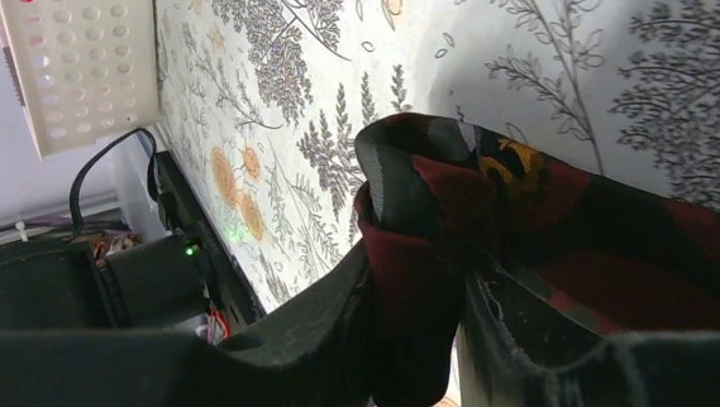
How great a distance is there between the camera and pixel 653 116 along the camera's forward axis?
103 mm

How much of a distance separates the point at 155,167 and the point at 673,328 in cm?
42.6

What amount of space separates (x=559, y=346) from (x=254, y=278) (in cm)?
30.2

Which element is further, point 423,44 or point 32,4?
point 32,4

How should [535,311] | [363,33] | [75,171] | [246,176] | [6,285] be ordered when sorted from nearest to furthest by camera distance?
1. [535,311]
2. [363,33]
3. [246,176]
4. [6,285]
5. [75,171]

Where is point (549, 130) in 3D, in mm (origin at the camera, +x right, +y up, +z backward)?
(46, 17, -126)

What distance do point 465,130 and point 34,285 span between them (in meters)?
0.304

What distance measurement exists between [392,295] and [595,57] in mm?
66

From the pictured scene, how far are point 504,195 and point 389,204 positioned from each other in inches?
1.33

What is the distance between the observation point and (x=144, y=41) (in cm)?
38.6

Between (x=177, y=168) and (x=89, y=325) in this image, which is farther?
(x=177, y=168)

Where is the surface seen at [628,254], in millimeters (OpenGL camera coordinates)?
(58, -11, -113)

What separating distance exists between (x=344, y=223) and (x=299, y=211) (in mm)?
42

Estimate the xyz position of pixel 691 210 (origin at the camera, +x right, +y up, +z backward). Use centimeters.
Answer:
(6.5, -0.1, -10.0)

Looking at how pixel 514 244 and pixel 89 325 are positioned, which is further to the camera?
pixel 89 325

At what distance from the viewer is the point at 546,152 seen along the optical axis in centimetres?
12.9

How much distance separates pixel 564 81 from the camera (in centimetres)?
11.8

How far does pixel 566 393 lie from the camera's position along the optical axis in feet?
0.146

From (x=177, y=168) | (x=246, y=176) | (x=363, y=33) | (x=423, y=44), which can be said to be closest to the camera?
(x=423, y=44)

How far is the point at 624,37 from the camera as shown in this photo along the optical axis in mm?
103

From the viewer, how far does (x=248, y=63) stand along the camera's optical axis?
268 mm

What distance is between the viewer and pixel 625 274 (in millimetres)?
114

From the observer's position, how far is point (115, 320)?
1.236 feet
